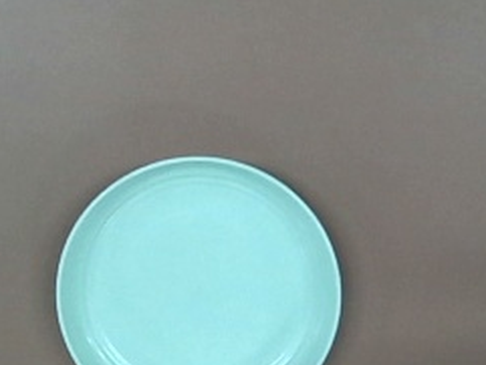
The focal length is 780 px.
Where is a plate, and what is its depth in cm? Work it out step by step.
Position in the image: (200, 279)
Edge pixels: (57, 294), (339, 294)
Apparent size = 339 − 57 = 282 px
True size ≈ 19.8 cm
Distance from the camera = focal length × true size / apparent size = 780 × 19.8 / 282 = 54.8 cm
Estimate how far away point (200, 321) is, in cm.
56.7
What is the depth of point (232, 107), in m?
0.546
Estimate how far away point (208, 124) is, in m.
0.548
